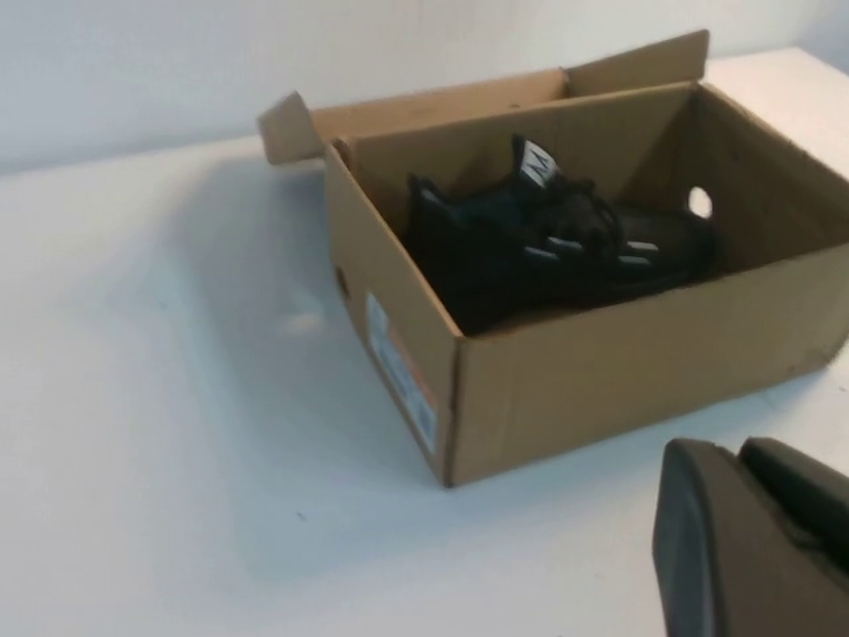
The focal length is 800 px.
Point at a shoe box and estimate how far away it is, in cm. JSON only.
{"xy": [544, 385], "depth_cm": 45.7}
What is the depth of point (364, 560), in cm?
45.7
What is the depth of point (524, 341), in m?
0.423
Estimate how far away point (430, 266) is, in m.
0.558
